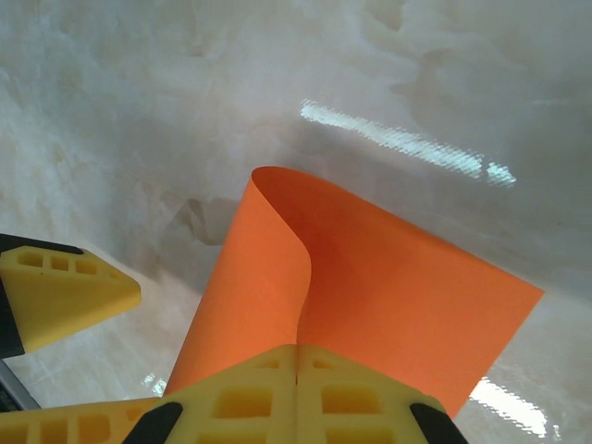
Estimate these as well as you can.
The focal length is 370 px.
### What is the distance between the camera and the point at (215, 174)? Measure in centimetres. Round it. Leave out the unit.
17

### What is the distance between the camera and the point at (574, 30)? Measure in centimetres. Round it. Leave out the unit.
9

### What is the distance between the camera and the point at (109, 258)? Measure in centimetres. Round it. Leave out the unit.
23

### What is the distance between the camera and the point at (482, 295)? Measure in centimetres. Round it. Leave out the unit.
11

### What is the distance between the camera and the point at (205, 138)? Measure in centimetres. Round it. Leave out the unit.
16

